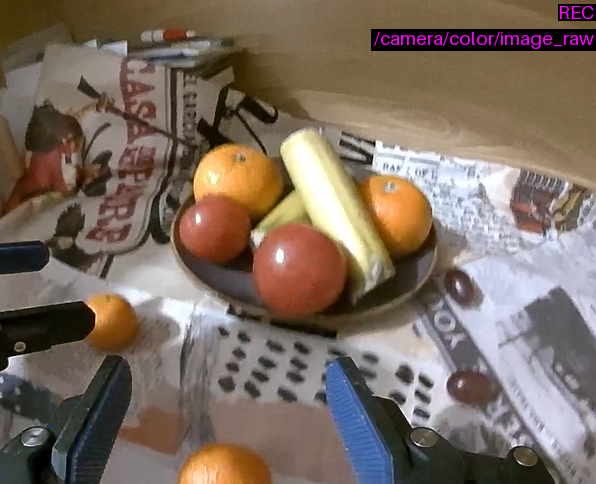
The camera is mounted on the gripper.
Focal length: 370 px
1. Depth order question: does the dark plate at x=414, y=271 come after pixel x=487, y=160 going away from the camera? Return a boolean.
False
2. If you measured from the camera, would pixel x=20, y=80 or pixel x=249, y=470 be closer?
Pixel x=249, y=470
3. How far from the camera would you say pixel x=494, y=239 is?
12.2 in
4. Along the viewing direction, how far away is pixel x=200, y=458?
4.7 in
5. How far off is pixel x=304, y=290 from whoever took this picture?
7.1 in
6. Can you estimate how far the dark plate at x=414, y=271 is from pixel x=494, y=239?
5.2 in
